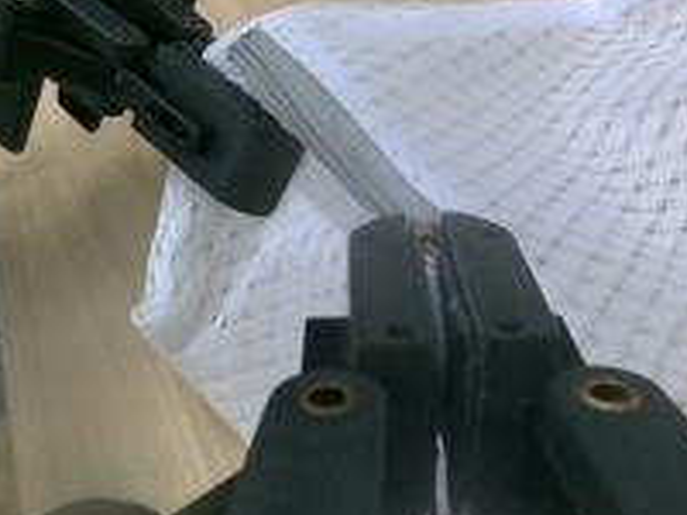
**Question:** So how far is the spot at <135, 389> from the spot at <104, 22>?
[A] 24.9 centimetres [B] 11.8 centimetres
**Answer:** B

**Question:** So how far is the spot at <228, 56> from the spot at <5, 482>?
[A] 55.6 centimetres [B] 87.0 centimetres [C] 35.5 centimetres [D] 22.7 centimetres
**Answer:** D

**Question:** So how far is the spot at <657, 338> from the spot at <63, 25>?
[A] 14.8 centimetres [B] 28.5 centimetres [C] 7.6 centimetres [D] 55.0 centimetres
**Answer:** A

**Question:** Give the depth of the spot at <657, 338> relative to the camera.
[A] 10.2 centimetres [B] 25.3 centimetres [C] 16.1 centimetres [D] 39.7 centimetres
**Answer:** C

